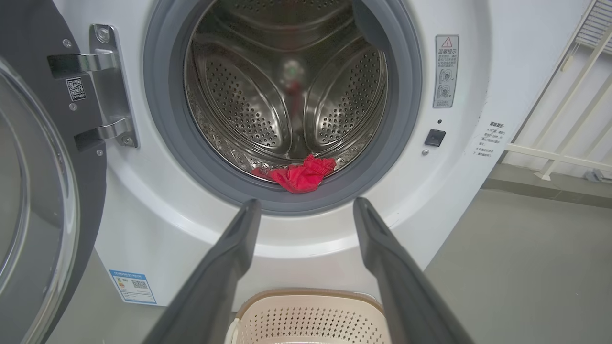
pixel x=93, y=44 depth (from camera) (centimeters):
23.3
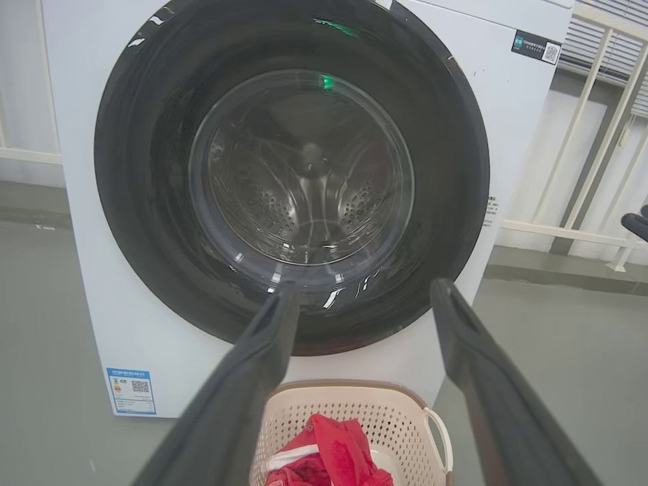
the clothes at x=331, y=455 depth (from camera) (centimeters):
39.4
